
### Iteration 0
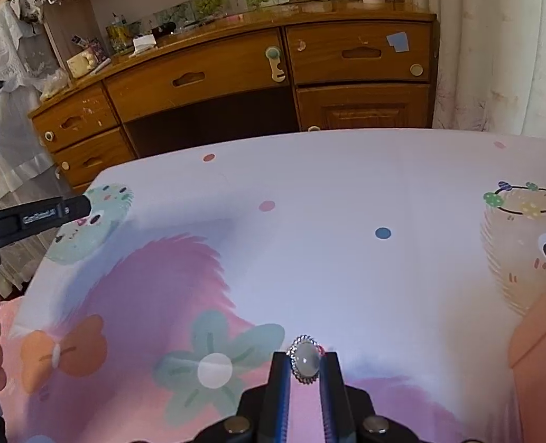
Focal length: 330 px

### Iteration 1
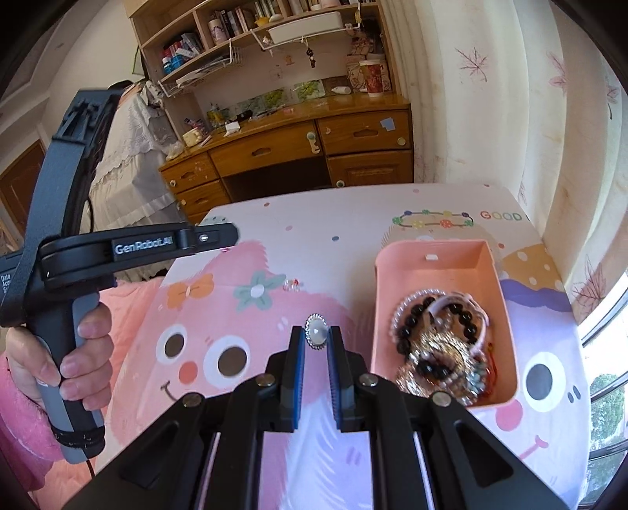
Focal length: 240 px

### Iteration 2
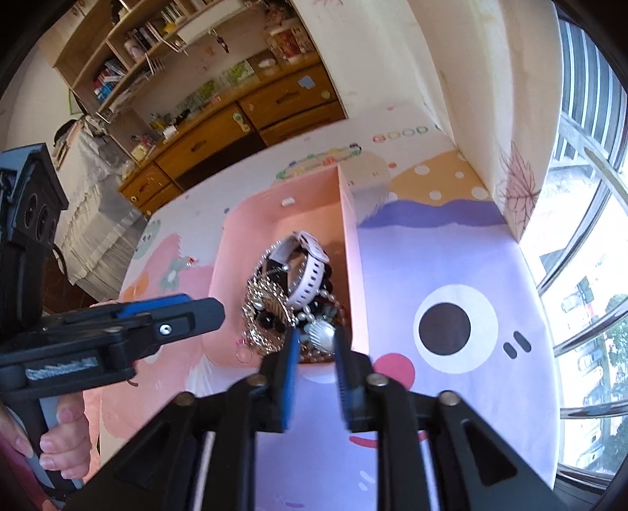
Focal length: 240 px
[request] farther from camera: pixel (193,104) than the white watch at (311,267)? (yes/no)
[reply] Yes.
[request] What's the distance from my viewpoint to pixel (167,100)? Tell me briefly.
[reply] 974 mm or so.
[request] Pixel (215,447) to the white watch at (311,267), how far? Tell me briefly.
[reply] 134 mm or so.
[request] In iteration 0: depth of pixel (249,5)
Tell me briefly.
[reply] 1030 mm or so.
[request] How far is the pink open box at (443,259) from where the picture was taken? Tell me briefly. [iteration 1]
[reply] Close to 251 mm.
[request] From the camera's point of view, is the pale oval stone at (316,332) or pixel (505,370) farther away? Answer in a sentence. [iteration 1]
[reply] That's pixel (505,370).
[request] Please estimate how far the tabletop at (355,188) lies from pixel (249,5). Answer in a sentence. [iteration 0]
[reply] They're about 1139 mm apart.
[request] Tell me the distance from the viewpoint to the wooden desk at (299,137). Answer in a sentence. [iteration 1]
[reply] Its depth is about 802 mm.
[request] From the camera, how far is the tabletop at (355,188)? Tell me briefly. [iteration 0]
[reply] Around 243 mm.
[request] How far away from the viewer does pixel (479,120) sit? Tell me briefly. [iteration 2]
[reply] Around 135 mm.
